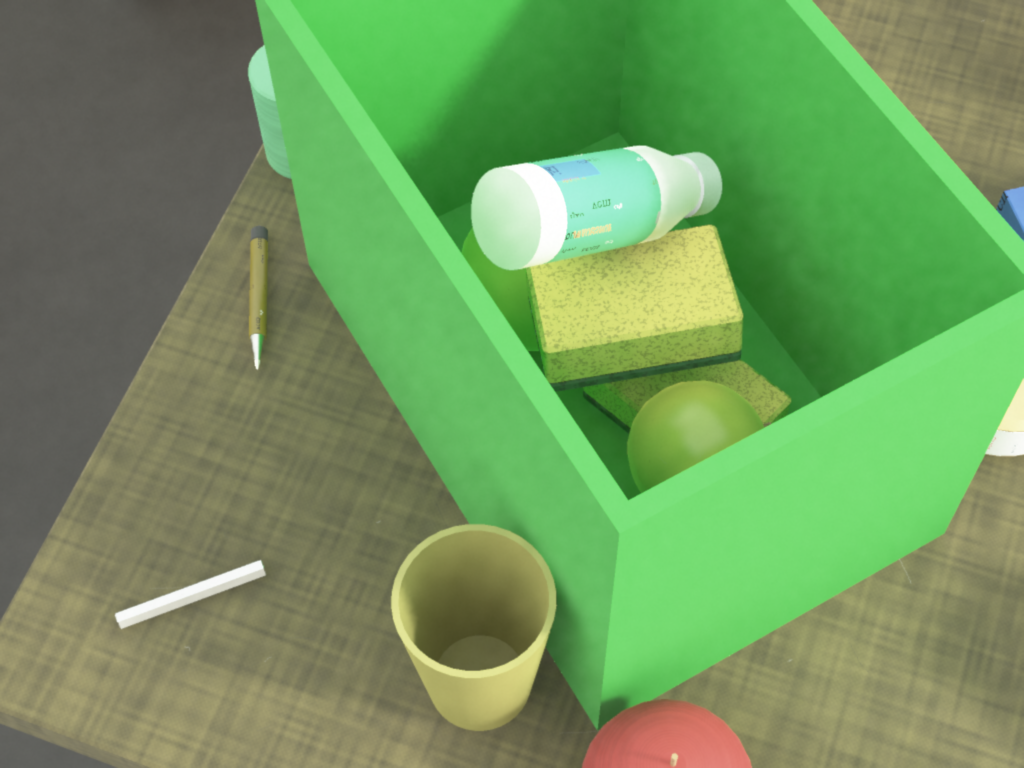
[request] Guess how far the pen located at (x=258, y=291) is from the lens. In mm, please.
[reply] 896
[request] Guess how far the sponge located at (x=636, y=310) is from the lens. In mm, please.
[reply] 771
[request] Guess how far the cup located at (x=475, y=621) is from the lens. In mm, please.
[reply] 793
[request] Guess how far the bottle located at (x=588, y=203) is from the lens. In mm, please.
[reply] 732
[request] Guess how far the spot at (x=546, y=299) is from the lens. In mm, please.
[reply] 779
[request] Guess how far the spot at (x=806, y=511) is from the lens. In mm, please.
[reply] 688
